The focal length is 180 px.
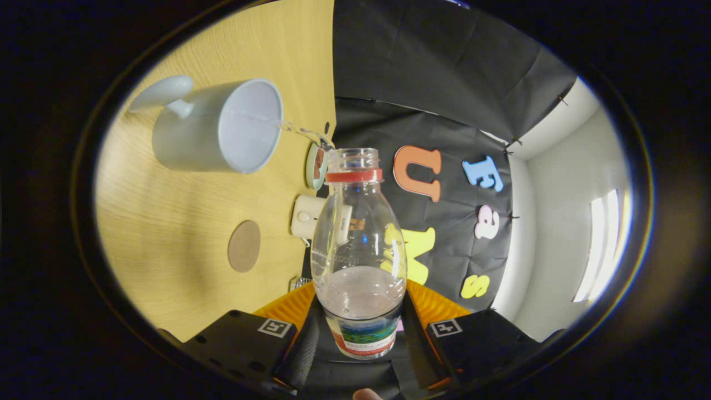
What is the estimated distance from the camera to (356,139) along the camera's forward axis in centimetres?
88.3

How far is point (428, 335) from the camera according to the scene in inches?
2.35

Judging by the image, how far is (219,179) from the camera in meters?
0.211

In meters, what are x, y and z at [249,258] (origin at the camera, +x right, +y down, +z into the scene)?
(-0.222, 0.137, 0.318)

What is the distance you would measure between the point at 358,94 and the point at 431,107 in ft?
1.503

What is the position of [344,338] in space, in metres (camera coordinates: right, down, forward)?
(-0.010, 0.119, 0.098)

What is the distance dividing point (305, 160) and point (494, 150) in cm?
140.4

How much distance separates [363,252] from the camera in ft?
0.305

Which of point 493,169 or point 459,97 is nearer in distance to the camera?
point 459,97

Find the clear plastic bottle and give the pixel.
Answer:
[359, 244]

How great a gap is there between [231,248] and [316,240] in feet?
0.836

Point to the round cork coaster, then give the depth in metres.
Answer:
(244, 246), 0.297 metres

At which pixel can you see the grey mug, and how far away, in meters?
[216, 127], 0.079 meters

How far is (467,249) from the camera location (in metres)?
0.915

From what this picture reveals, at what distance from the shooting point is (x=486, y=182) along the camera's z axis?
103.3cm

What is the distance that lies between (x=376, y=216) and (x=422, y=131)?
107.2cm

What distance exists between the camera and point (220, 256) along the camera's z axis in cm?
22.2

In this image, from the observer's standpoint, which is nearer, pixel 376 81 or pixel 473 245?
pixel 376 81

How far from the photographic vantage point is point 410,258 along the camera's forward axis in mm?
837

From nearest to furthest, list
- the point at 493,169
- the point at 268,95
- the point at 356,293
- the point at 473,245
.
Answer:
1. the point at 356,293
2. the point at 268,95
3. the point at 473,245
4. the point at 493,169
